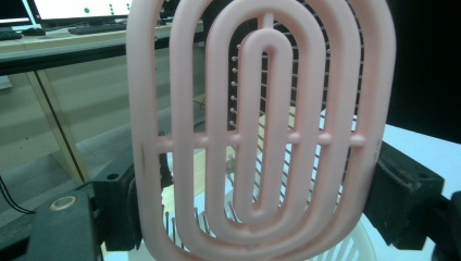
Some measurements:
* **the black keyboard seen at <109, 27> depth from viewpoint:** 123.2 cm
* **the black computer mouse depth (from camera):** 108.4 cm
